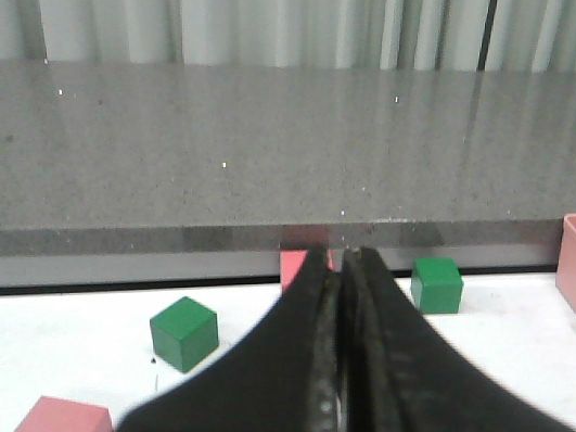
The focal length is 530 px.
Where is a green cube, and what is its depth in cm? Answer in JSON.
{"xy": [184, 329], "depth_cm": 53.4}
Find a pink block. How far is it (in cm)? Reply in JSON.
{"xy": [56, 424], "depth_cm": 42.3}
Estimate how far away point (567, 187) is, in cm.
75.2
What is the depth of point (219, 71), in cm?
113.2
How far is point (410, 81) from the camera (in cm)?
115.2
